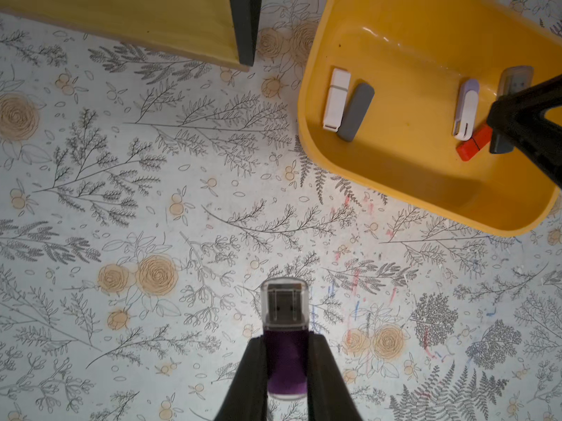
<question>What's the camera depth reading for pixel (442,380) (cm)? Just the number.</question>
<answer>28.6</answer>
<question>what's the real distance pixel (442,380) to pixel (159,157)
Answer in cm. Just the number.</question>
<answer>39.7</answer>
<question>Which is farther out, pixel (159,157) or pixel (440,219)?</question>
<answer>pixel (440,219)</answer>
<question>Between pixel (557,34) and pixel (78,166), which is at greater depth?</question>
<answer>pixel (557,34)</answer>
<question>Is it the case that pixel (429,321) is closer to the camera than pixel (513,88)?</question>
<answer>no</answer>
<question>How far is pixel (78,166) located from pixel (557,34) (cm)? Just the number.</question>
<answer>51.8</answer>
